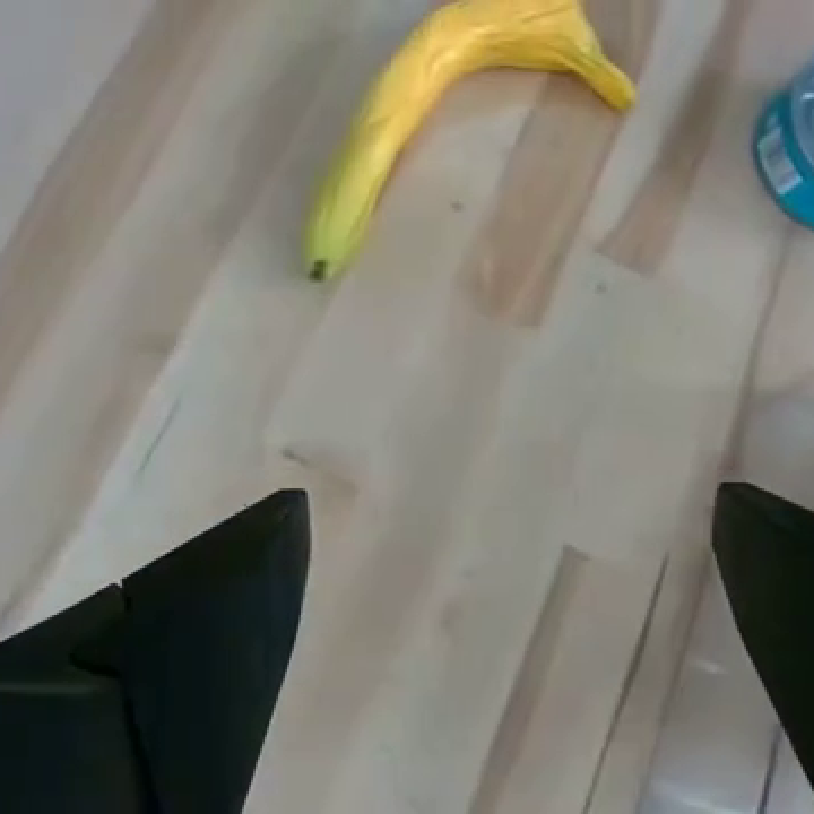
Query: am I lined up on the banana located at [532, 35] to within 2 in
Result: No.
